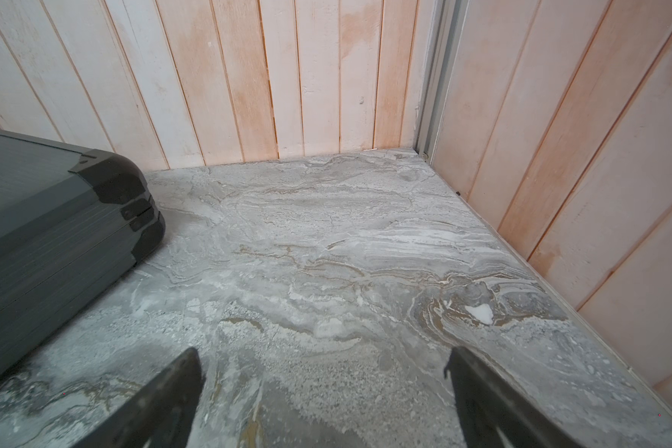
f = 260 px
> To center the dark case at column 37, row 213 on the gripper's axis, what sideways and vertical motion is required?
[A] right: 213 millimeters, up: 8 millimeters
[B] left: 213 millimeters, up: 8 millimeters
[B] left: 213 millimeters, up: 8 millimeters
> Estimate how far from the lens the dark case at column 37, row 213 is.
[A] 97 millimeters
[B] 51 millimeters
[C] 354 millimeters
[D] 185 millimeters
[D] 185 millimeters
